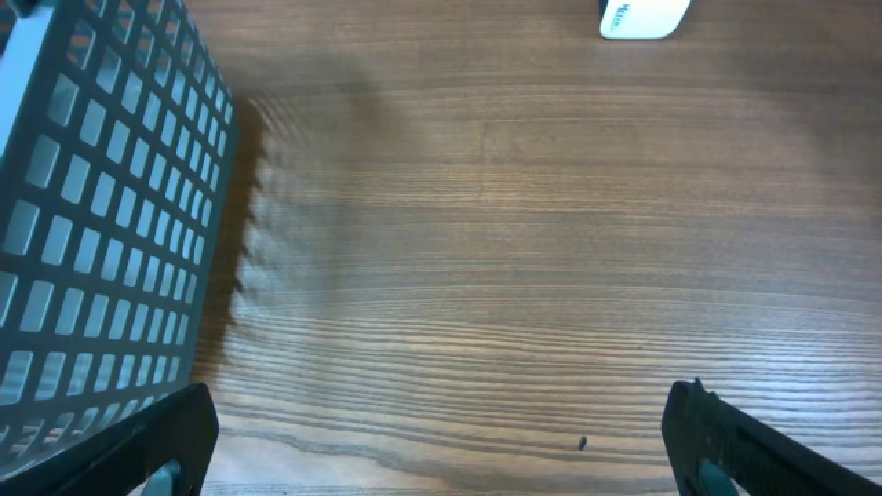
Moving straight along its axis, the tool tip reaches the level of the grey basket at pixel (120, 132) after 21.6 centimeters.
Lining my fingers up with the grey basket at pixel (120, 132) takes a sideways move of 20.6 centimeters to the left.
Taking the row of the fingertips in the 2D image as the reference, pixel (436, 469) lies below it.
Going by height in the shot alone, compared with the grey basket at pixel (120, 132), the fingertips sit lower.
